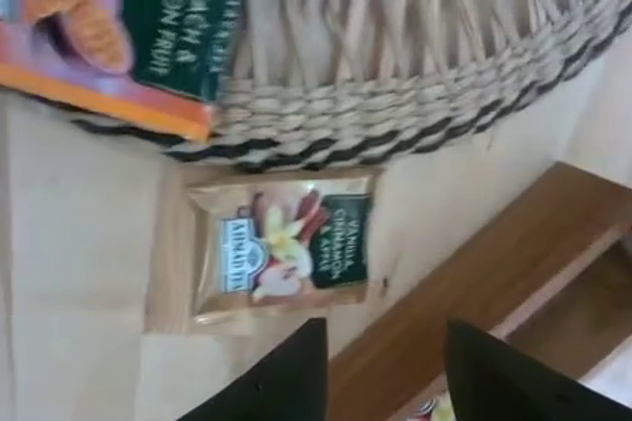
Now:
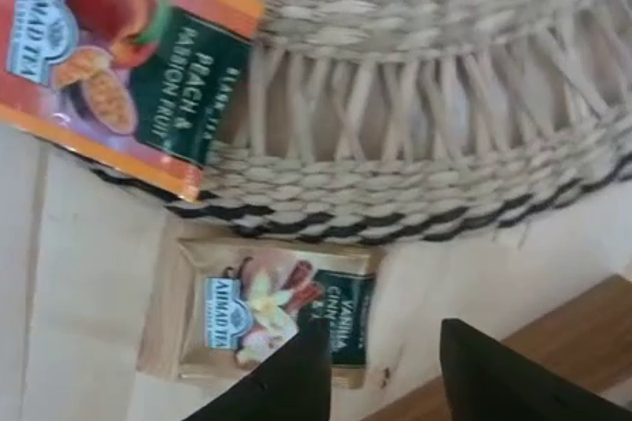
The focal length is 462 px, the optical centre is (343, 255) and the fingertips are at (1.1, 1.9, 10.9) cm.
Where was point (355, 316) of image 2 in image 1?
[359, 234]
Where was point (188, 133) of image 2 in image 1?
[192, 67]
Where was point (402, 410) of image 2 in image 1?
[402, 312]
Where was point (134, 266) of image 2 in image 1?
[132, 224]
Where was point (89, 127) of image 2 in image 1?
[73, 70]
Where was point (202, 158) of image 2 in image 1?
[211, 94]
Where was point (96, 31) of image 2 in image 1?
out of view
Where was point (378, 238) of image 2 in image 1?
[377, 156]
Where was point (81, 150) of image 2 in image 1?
[64, 98]
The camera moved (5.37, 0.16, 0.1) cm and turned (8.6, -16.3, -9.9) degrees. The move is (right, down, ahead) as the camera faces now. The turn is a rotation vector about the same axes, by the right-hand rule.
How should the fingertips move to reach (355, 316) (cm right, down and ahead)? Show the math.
In image 1: (359, 234)
Lens distortion: small
Corrected for the turn = (359, 234) rotated by (-8.6, 16.3, 9.9) degrees = (493, 320)
Parallax in x = 493 - 355 = 138 px
Pixels from centre = 493 - 343 = 150 px
Depth = (focal length × move right - pixels from centre × move ahead) / parallax = (462 × 5.37 - 150 × 0.1) / 138 = (2480.94 - 15) / 138 = 2465.94 / 138 = 17.9 cm
Right of the camera = (x - centre x) × depth / focal length = (355 - 343) × 17.9 / 462 = 0.5 cm
Down from the camera = (y - centre y) × depth / focal length = (316 - 255) × 17.9 / 462 = 2.4 cm
From the fingertips = (right, down, depth) - fingertips = (0.5, 2.4, 17.9) - (1.1, 1.9, 10.9) = (-0.6, 0.5, 7.0) cm
Is that point where the fingertips would close? no
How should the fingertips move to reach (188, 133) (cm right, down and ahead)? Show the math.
In image 1: (192, 67)
Lens distortion: small
Corrected for the turn = (192, 67) rotated by (-8.6, 16.3, 9.9) degrees = (357, 139)
Parallax in x = 357 - 188 = 169 px
Pixels from centre = 357 - 343 = 14 px
Depth = (focal length × move right - pixels from centre × move ahead) / parallax = (462 × 5.37 - 14 × 0.1) / 169 = (2480.94 - 1.4) / 169 = 2479.54 / 169 = 14.7 cm
Right of the camera = (x - centre x) × depth / focal length = (188 - 343) × 14.7 / 462 = -4.9 cm
Down from the camera = (y - centre y) × depth / focal length = (133 - 255) × 14.7 / 462 = -3.9 cm
From the fingertips = (right, down, depth) - fingertips = (-4.9, -3.9, 14.7) - (1.1, 1.9, 10.9) = (-6.0, -5.8, 3.8) cm
Is that point where the fingertips would close? no
